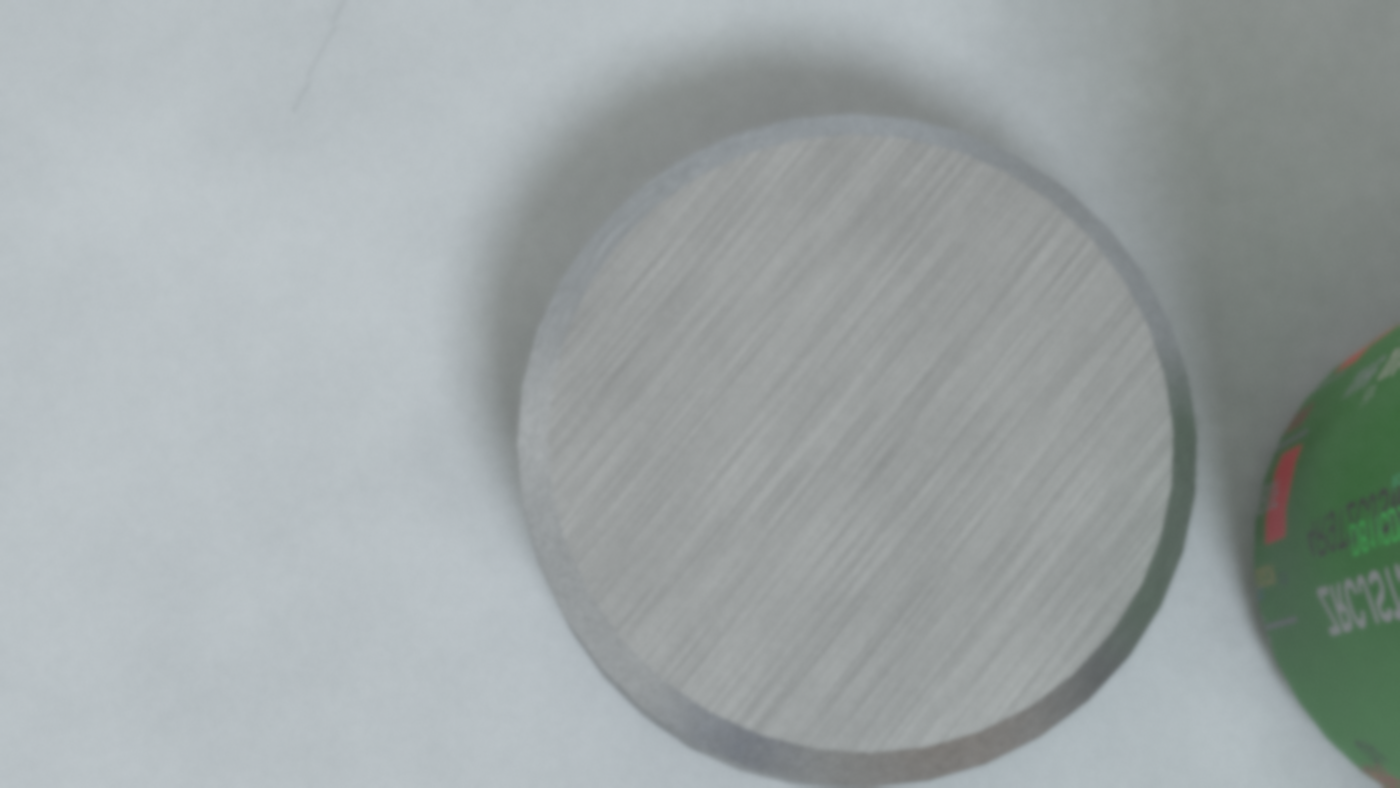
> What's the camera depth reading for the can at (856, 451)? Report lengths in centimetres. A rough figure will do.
27
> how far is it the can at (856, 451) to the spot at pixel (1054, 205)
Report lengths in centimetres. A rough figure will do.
4
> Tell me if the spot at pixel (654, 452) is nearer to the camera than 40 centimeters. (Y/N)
Y
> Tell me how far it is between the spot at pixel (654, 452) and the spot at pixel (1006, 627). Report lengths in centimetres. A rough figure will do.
5
